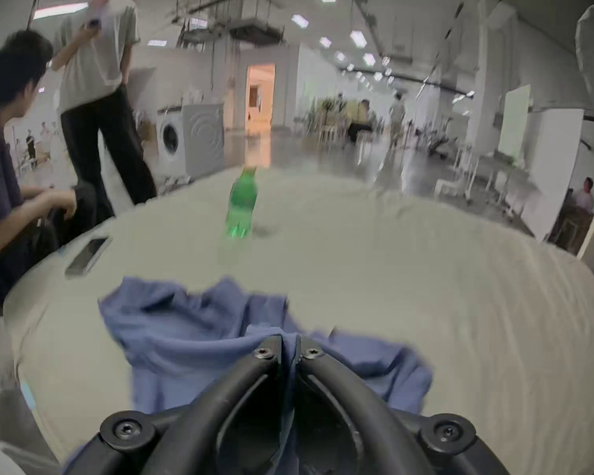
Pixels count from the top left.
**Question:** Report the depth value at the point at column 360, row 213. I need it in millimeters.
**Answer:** I'd say 667 millimeters.

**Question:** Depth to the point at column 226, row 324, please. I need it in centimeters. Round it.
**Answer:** It's roughly 29 centimeters from the lens.

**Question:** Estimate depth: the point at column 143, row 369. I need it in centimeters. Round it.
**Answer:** About 20 centimeters.

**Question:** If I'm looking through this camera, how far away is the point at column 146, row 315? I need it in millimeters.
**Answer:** About 273 millimeters from the camera.

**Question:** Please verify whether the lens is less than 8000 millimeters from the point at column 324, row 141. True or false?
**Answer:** True.

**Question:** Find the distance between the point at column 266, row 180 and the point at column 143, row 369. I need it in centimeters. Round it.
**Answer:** About 80 centimeters.

